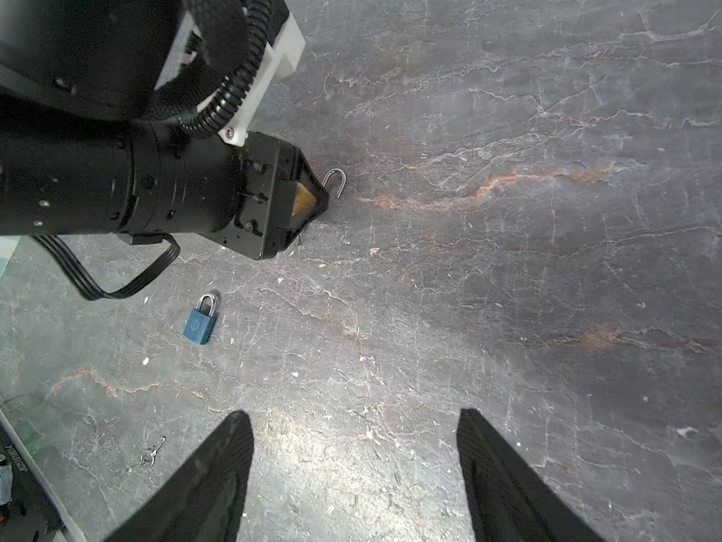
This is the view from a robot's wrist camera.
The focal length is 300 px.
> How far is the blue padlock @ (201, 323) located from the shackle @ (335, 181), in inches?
Approx. 6.8 in.
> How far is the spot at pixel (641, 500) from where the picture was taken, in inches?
Approx. 6.6 in.
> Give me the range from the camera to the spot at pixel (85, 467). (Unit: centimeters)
Approx. 30.2 cm.
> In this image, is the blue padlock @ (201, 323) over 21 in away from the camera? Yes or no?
No.
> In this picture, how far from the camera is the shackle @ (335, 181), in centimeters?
Approx. 27.1 cm.
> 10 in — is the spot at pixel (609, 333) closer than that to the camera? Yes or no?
Yes.
